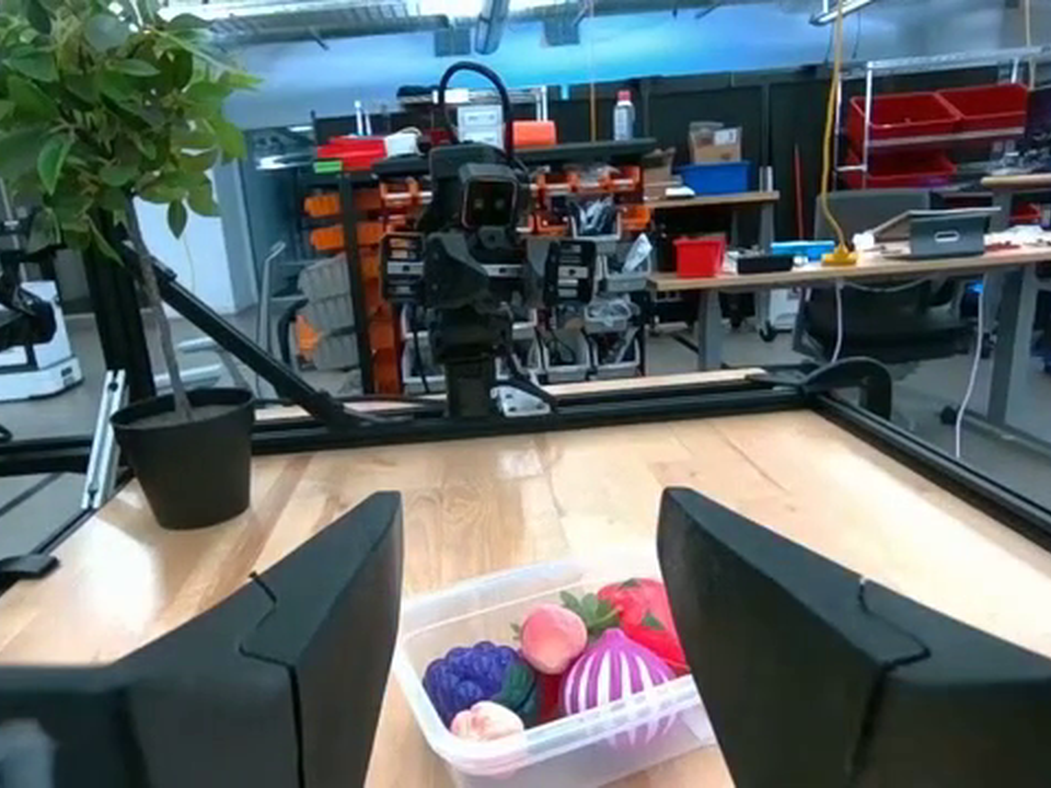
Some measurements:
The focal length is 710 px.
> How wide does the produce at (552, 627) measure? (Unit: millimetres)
27 mm
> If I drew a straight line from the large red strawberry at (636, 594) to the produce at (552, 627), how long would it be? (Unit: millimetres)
57 mm
